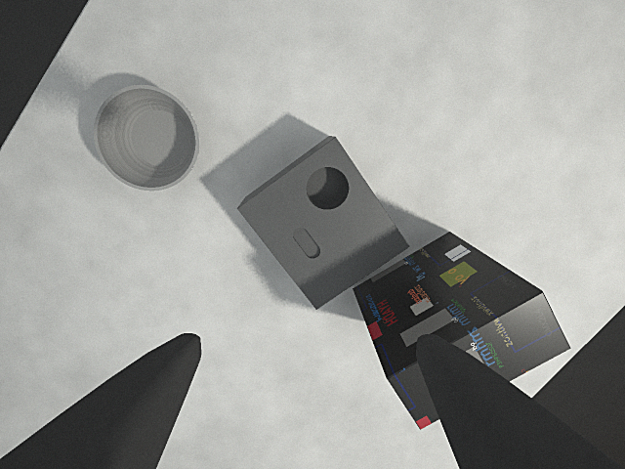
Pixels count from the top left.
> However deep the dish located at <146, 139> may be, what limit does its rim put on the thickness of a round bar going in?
3.0 in.
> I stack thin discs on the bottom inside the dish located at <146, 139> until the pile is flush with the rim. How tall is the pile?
1.2 in.
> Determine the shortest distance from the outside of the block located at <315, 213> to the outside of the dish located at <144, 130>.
1.8 in.
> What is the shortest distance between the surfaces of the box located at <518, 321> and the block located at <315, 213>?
1.0 in.
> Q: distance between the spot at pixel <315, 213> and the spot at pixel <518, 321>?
6.1 in.
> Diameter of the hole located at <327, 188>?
1.3 in.
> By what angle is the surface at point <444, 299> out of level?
90 degrees.
